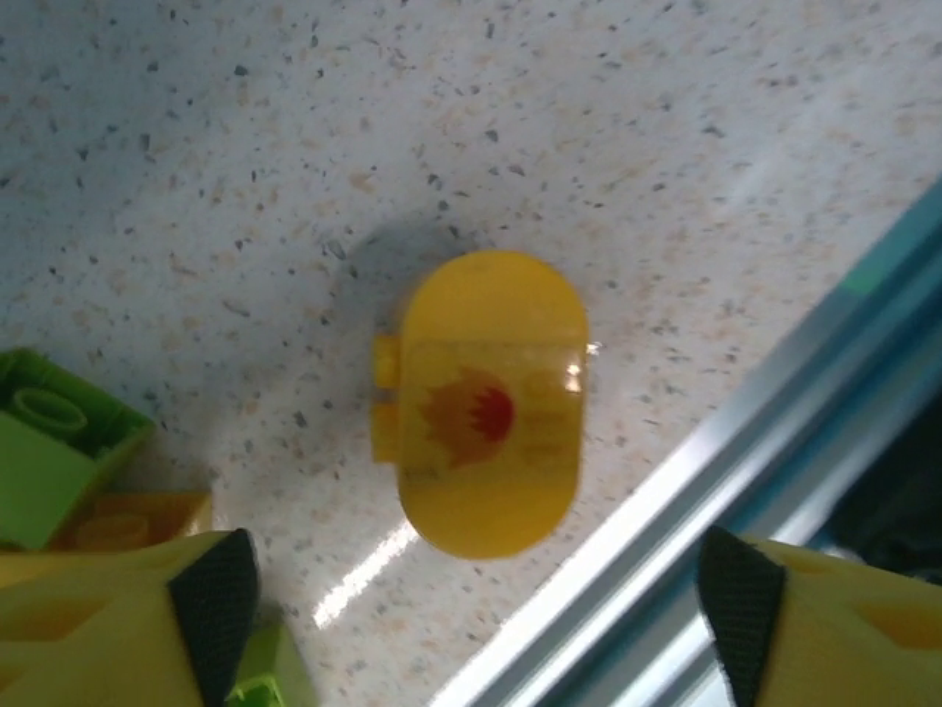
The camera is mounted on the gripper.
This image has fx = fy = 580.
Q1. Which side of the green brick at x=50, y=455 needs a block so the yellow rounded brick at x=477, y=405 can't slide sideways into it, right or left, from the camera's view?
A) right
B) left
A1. A) right

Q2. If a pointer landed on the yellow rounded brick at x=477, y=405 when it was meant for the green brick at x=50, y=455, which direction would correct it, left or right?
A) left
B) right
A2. A) left

